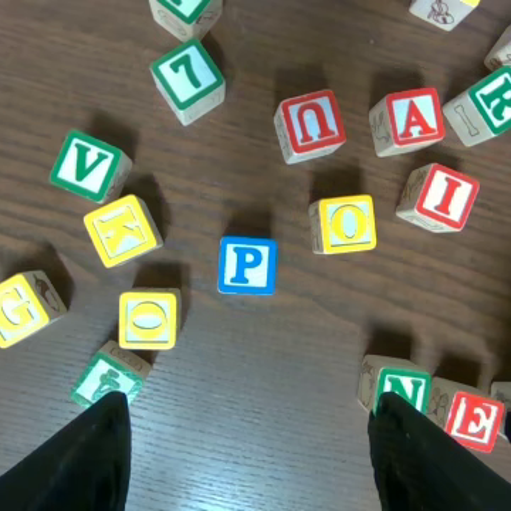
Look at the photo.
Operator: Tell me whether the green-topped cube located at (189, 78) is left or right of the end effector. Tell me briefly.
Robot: Left, that's it.
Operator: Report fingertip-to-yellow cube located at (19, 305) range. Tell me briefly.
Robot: Approximately 0.186 meters.
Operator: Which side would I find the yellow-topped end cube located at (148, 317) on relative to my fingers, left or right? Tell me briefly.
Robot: The yellow-topped end cube located at (148, 317)? left.
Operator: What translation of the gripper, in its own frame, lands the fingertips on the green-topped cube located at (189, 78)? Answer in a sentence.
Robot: Move 0.030 meters to the left, 0.049 meters up and 0.188 meters forward.
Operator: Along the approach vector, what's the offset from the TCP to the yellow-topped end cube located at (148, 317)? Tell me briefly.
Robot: I'd say 0.133 meters.
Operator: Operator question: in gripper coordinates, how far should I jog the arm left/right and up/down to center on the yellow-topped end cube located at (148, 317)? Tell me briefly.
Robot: Move 0.051 meters to the left and 0.064 meters down.
